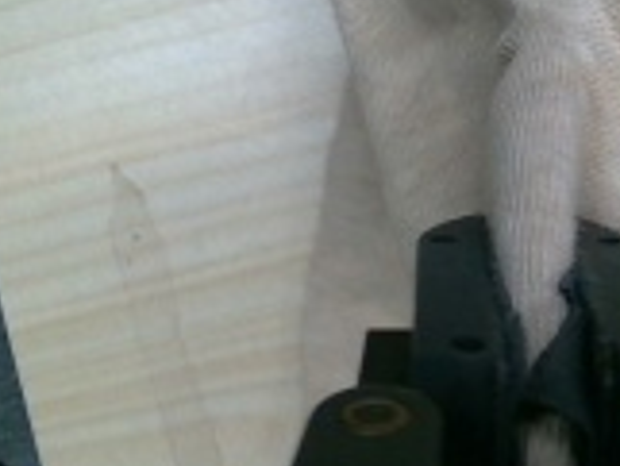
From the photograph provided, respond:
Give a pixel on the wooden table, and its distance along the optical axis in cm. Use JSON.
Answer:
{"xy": [152, 75], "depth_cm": 18.5}

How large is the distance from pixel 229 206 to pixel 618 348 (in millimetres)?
115

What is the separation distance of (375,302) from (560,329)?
7.9cm

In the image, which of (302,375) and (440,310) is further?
(302,375)

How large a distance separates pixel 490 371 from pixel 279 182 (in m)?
0.11

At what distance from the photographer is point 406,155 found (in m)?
0.14

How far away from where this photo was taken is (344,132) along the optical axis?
0.572 ft

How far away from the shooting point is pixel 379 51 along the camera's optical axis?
0.14m

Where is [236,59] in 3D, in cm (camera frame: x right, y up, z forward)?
(-1.5, 3.6, 18.2)

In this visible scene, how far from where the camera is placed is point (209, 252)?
0.18m

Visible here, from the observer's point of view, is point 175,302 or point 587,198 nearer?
point 587,198

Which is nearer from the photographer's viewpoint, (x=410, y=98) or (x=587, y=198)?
(x=587, y=198)

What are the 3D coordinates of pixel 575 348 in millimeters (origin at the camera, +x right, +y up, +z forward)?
(29, -12, 87)

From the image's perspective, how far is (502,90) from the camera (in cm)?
11.6

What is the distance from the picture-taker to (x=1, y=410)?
875mm

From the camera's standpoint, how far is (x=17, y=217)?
0.19 metres

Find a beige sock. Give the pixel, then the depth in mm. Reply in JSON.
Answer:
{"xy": [556, 32], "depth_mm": 114}

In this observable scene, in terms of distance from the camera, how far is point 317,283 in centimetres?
17.4

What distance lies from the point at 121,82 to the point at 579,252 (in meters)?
0.12
